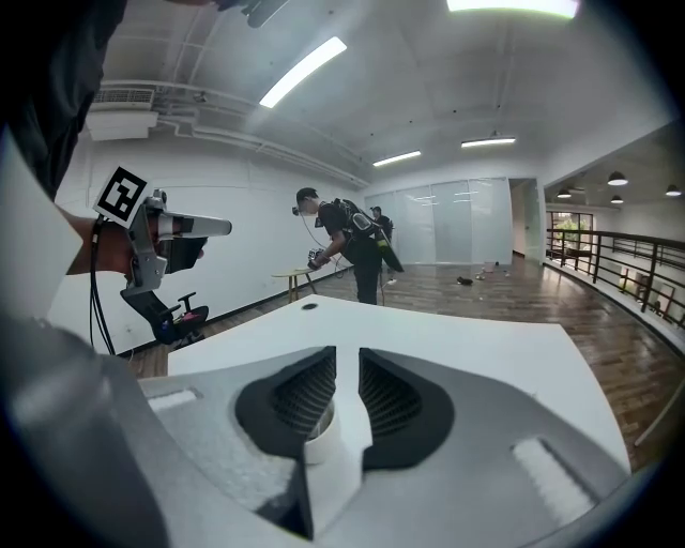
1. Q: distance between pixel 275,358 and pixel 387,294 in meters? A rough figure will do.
2.3 m
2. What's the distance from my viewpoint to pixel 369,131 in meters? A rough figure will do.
3.0 m
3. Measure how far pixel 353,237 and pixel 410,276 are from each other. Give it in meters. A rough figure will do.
2.5 m
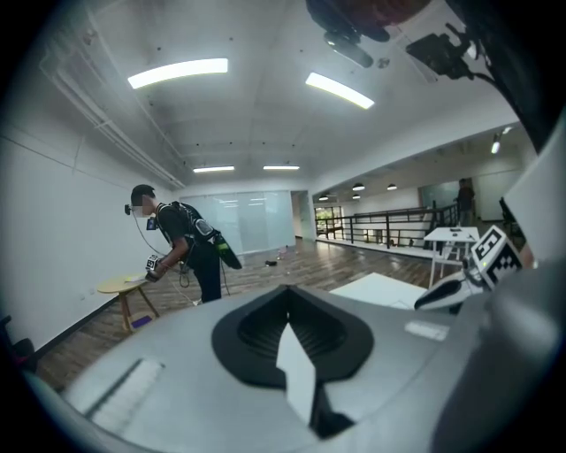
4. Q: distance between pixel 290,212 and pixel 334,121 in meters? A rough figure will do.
3.3 m
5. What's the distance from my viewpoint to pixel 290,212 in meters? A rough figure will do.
5.0 m
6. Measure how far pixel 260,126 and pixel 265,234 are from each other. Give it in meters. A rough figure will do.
3.3 m
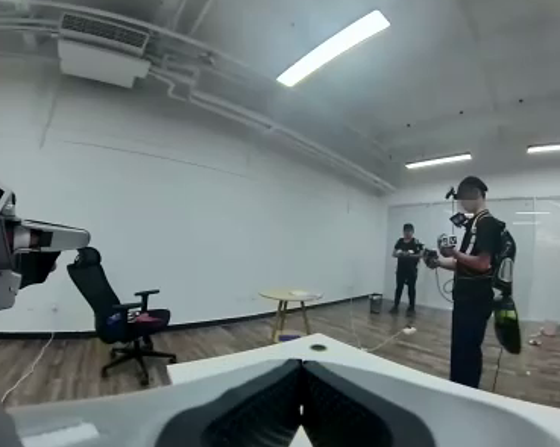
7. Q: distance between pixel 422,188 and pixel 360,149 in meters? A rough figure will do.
1.6 m
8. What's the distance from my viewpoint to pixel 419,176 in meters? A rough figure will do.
4.4 m
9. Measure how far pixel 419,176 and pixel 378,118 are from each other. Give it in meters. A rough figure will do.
1.6 m
